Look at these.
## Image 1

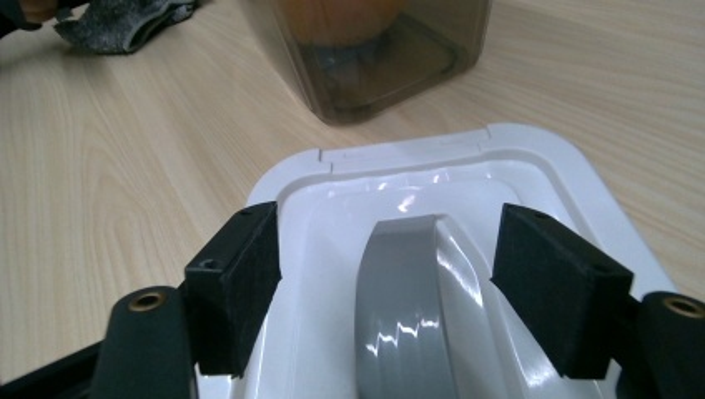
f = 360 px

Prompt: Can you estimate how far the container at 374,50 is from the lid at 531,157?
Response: 10.2 centimetres

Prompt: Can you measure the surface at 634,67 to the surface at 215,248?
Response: 26.8 centimetres

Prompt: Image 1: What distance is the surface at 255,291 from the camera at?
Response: 8.2 centimetres

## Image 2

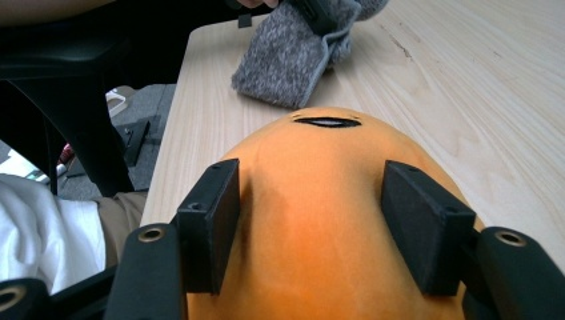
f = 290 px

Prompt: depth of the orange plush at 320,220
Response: 8.5 centimetres

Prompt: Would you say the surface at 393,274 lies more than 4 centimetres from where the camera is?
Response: yes

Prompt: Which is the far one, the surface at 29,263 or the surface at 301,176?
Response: the surface at 29,263

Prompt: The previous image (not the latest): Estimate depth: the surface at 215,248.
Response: 7.4 centimetres

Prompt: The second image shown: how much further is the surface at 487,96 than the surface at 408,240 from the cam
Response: 17.4 centimetres

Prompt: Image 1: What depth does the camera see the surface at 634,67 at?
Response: 22.3 centimetres

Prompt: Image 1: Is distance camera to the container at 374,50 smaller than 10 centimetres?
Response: no

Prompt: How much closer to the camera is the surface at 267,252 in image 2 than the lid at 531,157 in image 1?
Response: 10.3 centimetres

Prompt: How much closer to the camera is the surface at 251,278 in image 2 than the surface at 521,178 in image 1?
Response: 10.1 centimetres

